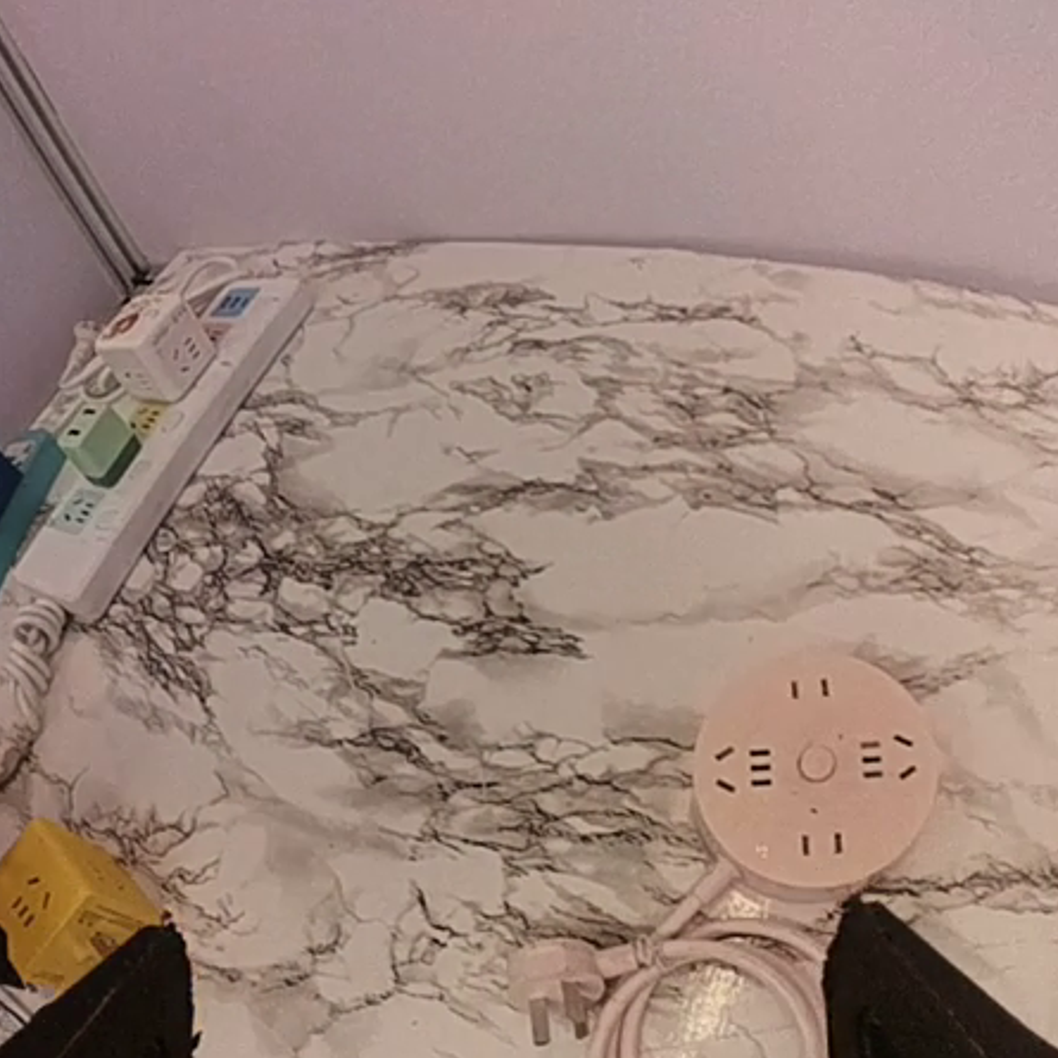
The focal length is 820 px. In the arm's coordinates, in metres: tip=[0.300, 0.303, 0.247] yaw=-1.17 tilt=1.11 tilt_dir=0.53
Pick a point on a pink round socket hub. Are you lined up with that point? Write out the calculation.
Pink round socket hub: at (814, 761)
Going straight down, the gripper lands at: (647, 1047)
Offset right in the image ≈ 0.077 m
Offset up in the image ≈ 0.101 m
Image right, in the arm's axes = (cos(yaw), sin(yaw)) = (cos(-1.17), sin(-1.17)) = (0.390, -0.921)
Image up, in the arm's axes = (-sin(yaw), cos(yaw)) = (0.921, 0.390)
Move = offset right * image right + offset up * image up = 0.077 * (0.390, -0.921) + 0.101 * (0.921, 0.390) = (0.123, -0.032) m
New position = tip + move = (0.300, 0.303) + (0.123, -0.032) = (0.423, 0.271) m
Length of the move = sqrt(0.123^2 + (-0.032)^2) = 0.127 m
Lined up (within 0.02 m)? 0.127 >= 0.02, so no
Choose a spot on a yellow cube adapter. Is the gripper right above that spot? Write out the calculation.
Yellow cube adapter: at (65, 904)
Going straight down, the gripper lands at: (647, 1047)
Offset right in the image ≈ -0.242 m
Offset up in the image ≈ 0.050 m
Image right, in the arm's axes = (cos(yaw), sin(yaw)) = (cos(-1.17), sin(-1.17)) = (0.390, -0.921)
Image up, in the arm's axes = (-sin(yaw), cos(yaw)) = (0.921, 0.390)
Move = offset right * image right + offset up * image up = -0.242 * (0.390, -0.921) + 0.050 * (0.921, 0.390) = (-0.048, 0.242) m
New position = tip + move = (0.300, 0.303) + (-0.048, 0.242) = (0.252, 0.545) m
Length of the move = sqrt((-0.048)^2 + 0.242^2) = 0.247 m
Lined up (within 0.02 m)? 0.247 >= 0.02, so no
